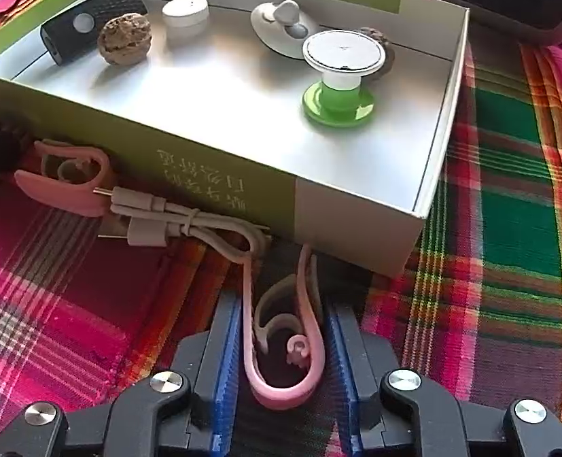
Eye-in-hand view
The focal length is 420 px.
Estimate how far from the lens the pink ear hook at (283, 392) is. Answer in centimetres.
Approximately 10.3 centimetres.
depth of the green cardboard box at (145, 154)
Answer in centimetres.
Approximately 14.0 centimetres.
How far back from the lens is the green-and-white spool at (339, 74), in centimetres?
Approximately 15.2 centimetres.
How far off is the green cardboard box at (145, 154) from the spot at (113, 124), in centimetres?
Approximately 1.6 centimetres.
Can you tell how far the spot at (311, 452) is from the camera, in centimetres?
Approximately 10.6 centimetres.
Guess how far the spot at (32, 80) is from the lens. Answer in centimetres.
Approximately 20.4 centimetres.
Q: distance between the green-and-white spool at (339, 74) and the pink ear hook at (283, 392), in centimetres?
Approximately 11.5 centimetres.
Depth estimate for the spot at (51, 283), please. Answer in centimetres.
Approximately 13.5 centimetres.
